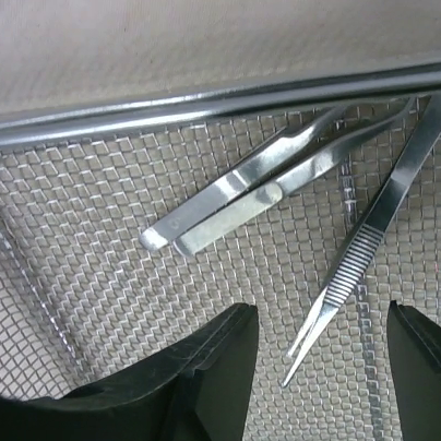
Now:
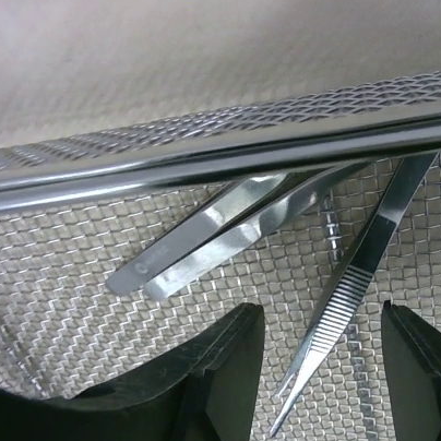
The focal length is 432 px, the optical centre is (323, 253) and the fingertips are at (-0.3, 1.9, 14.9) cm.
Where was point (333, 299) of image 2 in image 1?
[345, 259]
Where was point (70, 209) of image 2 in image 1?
[113, 165]
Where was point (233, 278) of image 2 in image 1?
[255, 238]
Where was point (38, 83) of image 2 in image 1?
[96, 50]
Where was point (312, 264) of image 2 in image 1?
[329, 226]
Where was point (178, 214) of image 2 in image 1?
[211, 174]
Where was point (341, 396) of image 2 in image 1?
[347, 358]
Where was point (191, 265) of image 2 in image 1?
[219, 222]
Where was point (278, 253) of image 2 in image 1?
[299, 215]
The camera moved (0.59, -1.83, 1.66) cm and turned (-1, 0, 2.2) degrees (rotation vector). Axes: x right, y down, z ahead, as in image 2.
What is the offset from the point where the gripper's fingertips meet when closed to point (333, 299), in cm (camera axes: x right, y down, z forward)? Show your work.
Same point in image 1: (345, 259)
Lens distortion: small
With the camera's turn undone = (345, 259) rotated by (1, 0, -2.2) degrees = (345, 251)
Parallax in y = 251 - 299 = -48 px
Pixels from centre = 251 - 253 = -2 px
Depth = (focal length * move down - pixels from centre * move ahead) / parallax = (432 * (-1.83) - (-2) * 1.66) / (-48) = (-790.56 - (-3.32)) / (-48) = -787.24 / (-48) = 16.4 cm
Right of the camera = (x - centre x) * depth / focal length = (333 - 323) * 16.4 / 432 = 0.4 cm
Down from the camera = (y - centre y) * depth / focal length = (299 - 253) * 16.4 / 432 = 1.7 cm
Offset = (right, down, depth) - fingertips = (0.4, 1.7, 16.4) - (-0.3, 1.9, 14.9) = (0.7, -0.2, 1.5) cm
Would the fingertips close on that exact spot? maybe
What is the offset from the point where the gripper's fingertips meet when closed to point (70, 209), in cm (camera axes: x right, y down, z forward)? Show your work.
Same point in image 1: (113, 165)
Lens distortion: small
With the camera's turn undone = (113, 165) rotated by (1, 0, -2.2) degrees = (109, 165)
Parallax in y = 165 - 209 = -44 px
Pixels from centre = 165 - 253 = -88 px
Depth = (focal length * move down - pixels from centre * move ahead) / parallax = (432 * (-1.83) - (-88) * 1.66) / (-44) = (-790.56 - (-146.08)) / (-44) = -644.48 / (-44) = 14.6 cm
Right of the camera = (x - centre x) * depth / focal length = (70 - 323) * 14.6 / 432 = -8.6 cm
Down from the camera = (y - centre y) * depth / focal length = (209 - 253) * 14.6 / 432 = -1.5 cm
Offset = (right, down, depth) - fingertips = (-8.6, -1.5, 14.6) - (-0.3, 1.9, 14.9) = (-8.3, -3.4, -0.3) cm
Would the fingertips close on that exact spot? no
